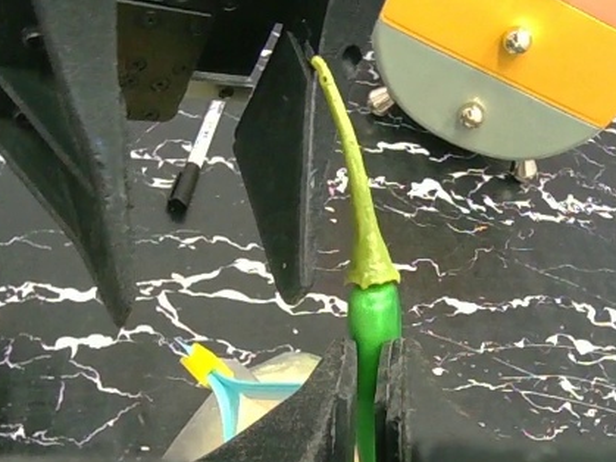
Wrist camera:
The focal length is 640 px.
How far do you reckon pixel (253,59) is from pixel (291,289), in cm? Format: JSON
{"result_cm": 8.1}
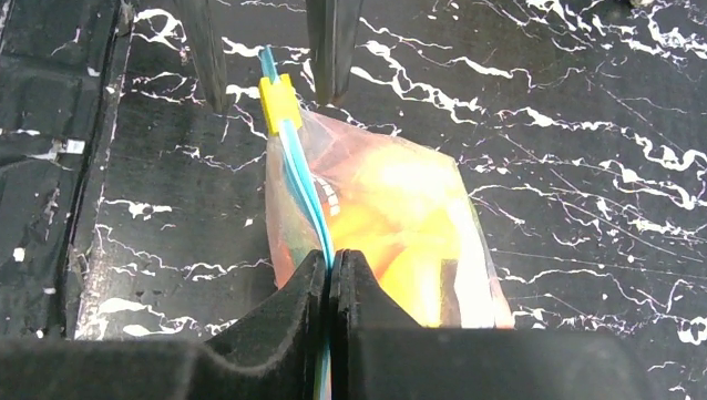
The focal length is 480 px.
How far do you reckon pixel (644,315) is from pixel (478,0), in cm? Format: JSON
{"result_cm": 32.5}
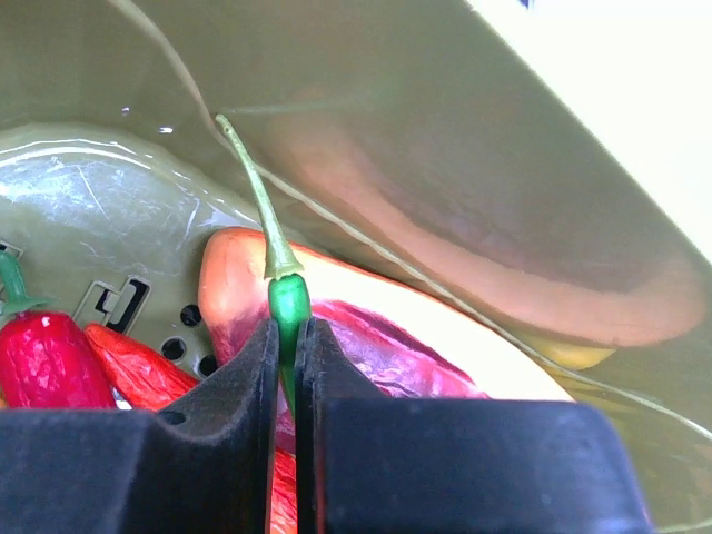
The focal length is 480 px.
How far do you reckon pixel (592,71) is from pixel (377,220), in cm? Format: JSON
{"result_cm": 24.1}
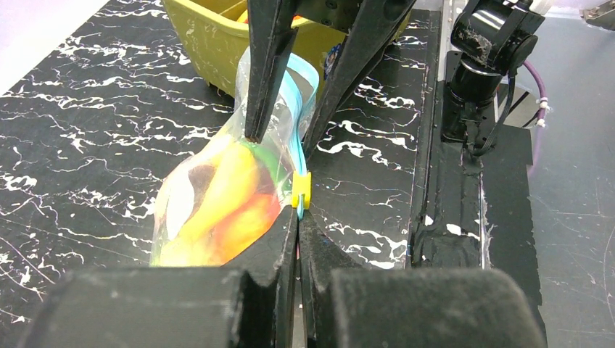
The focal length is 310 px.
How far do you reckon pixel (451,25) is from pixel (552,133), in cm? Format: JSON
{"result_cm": 27.8}
